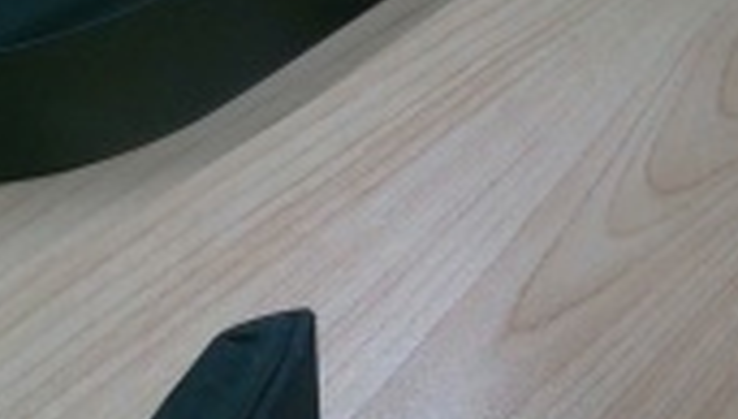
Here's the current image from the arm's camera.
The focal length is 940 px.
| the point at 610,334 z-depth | 0.163 m |
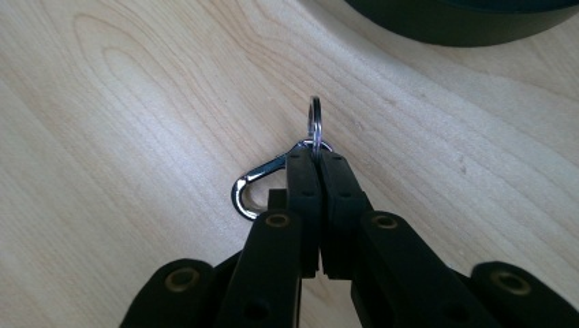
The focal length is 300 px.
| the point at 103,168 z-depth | 0.137 m |
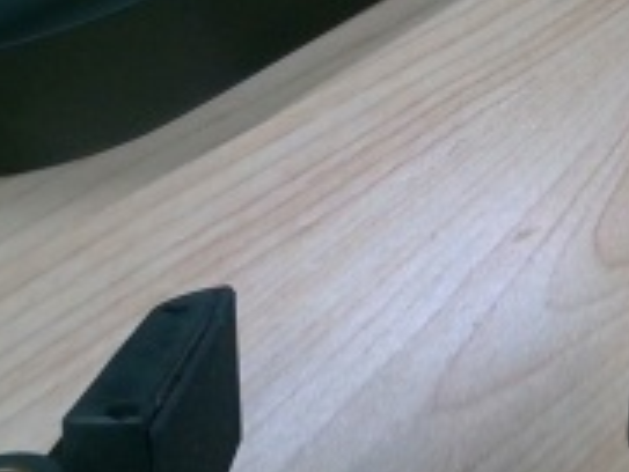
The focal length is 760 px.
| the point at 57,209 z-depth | 0.164 m |
